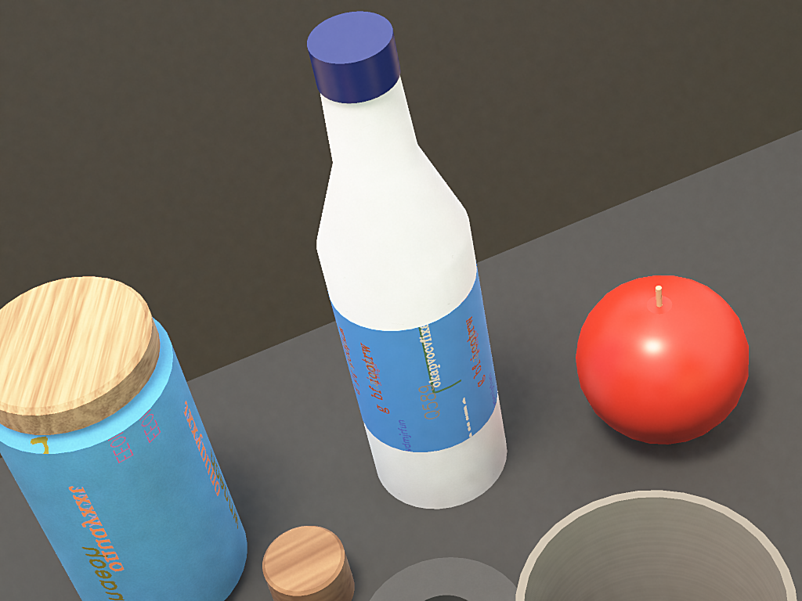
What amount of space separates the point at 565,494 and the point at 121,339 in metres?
0.21

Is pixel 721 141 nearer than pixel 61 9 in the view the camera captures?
No

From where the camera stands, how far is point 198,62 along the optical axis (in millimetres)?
1044

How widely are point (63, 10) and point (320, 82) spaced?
0.52m

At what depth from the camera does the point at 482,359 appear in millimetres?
607

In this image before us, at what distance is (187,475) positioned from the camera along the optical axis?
0.58m

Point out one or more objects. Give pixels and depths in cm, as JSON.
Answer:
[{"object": "cylinder", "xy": [308, 566], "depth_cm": 60.8}]

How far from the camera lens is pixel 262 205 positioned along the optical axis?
3.765 ft

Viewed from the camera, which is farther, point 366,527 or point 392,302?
point 366,527

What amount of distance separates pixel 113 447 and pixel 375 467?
165mm

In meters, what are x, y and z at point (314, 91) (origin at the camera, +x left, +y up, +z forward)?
(0.064, 0.155, 1.099)

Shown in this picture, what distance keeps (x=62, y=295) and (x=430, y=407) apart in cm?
15.3

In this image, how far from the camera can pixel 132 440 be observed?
0.54 meters

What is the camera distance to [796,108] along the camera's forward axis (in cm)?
131.4

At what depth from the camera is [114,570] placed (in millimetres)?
586

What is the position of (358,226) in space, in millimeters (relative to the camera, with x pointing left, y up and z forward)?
(16, 27, 545)

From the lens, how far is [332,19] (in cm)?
51.8

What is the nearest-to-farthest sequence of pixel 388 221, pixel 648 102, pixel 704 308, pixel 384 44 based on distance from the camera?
pixel 384 44
pixel 388 221
pixel 704 308
pixel 648 102
